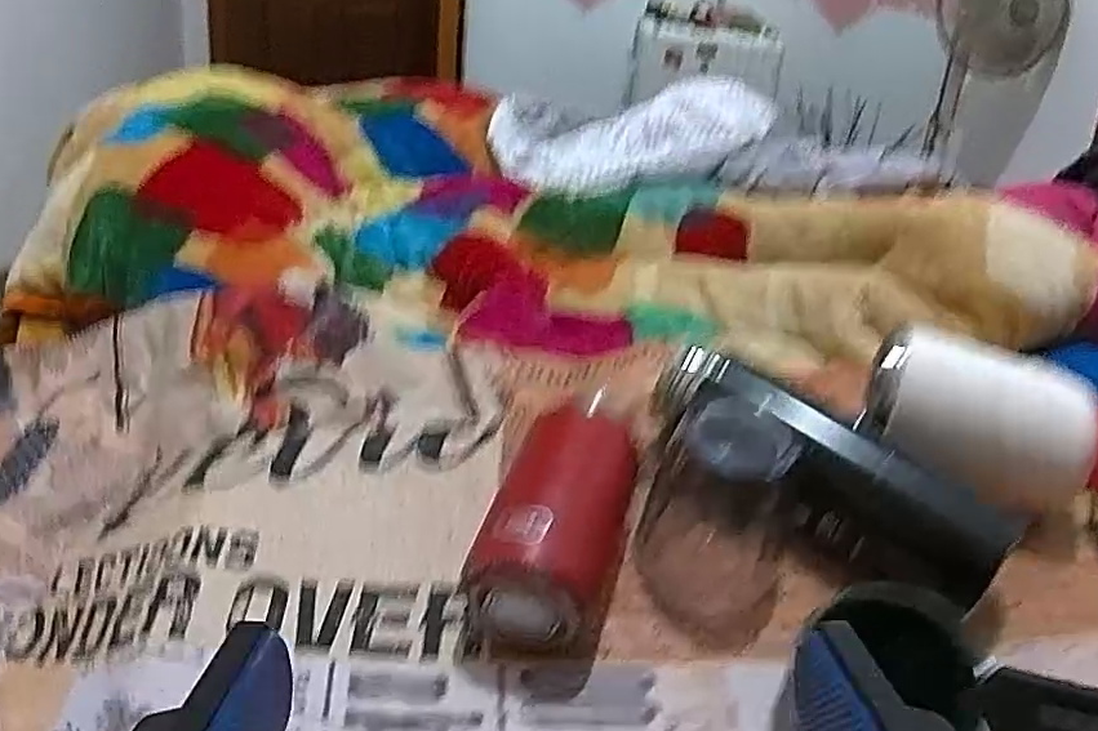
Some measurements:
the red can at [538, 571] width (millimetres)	61
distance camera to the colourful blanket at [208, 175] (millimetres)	736
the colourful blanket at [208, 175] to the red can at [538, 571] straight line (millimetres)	633
